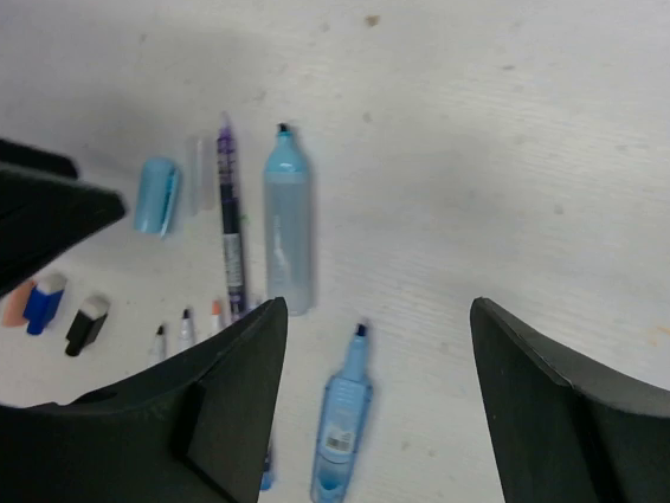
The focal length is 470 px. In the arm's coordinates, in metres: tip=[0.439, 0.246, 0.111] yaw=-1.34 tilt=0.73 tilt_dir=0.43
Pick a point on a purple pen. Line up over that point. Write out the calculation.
Purple pen: pixel (226, 146)
Going straight down, the gripper lands at: (414, 235)
Error right in the image: about -0.100 m
Error up in the image: about 0.046 m
Image right, in the arm's axes = (cos(yaw), sin(yaw)) = (cos(-1.34), sin(-1.34)) = (0.229, -0.973)
Image up, in the arm's axes = (-sin(yaw), cos(yaw)) = (0.973, 0.229)
Move = error right * image right + error up * image up = -0.100 * (0.229, -0.973) + 0.046 * (0.973, 0.229) = (0.022, 0.108) m
New position = tip + move = (0.439, 0.246) + (0.022, 0.108) = (0.461, 0.354) m
Length of the move = sqrt(0.022^2 + 0.108^2) = 0.110 m
Lined up to begin with (within 0.02 m)? 0.110 >= 0.02, so no
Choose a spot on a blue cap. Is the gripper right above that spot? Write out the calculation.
Blue cap: pixel (158, 187)
Going straight down, the gripper lands at: (414, 235)
Error right in the image: about -0.135 m
Error up in the image: about 0.025 m
Image right, in the arm's axes = (cos(yaw), sin(yaw)) = (cos(-1.34), sin(-1.34)) = (0.229, -0.973)
Image up, in the arm's axes = (-sin(yaw), cos(yaw)) = (0.973, 0.229)
Move = error right * image right + error up * image up = -0.135 * (0.229, -0.973) + 0.025 * (0.973, 0.229) = (-0.007, 0.137) m
New position = tip + move = (0.439, 0.246) + (-0.007, 0.137) = (0.432, 0.383) m
Length of the move = sqrt((-0.007)^2 + 0.137^2) = 0.137 m
Lined up (within 0.02 m)? 0.137 >= 0.02, so no
